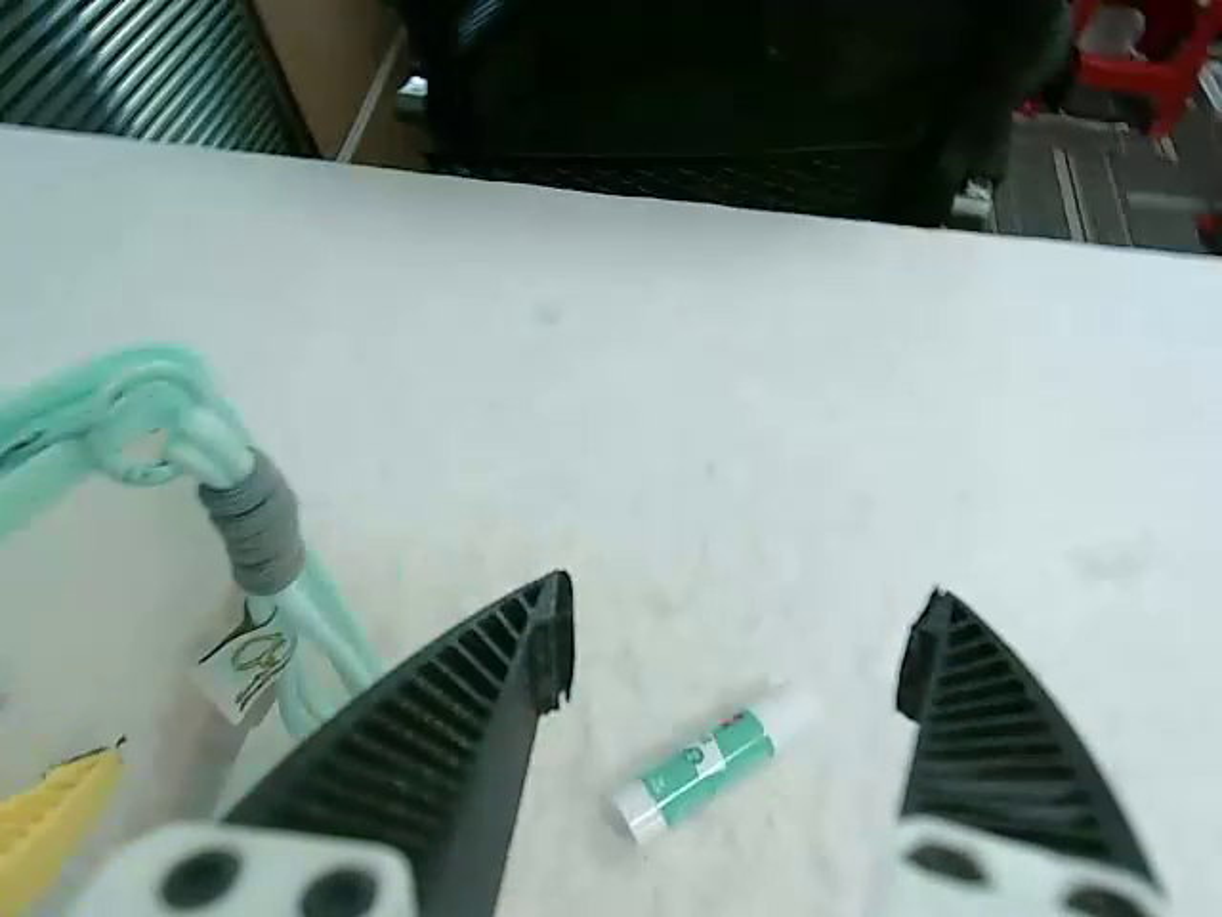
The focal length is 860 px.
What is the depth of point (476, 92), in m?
0.669
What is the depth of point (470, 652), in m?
0.110
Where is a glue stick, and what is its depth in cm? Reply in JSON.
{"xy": [716, 767], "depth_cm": 30.2}
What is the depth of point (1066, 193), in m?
1.485
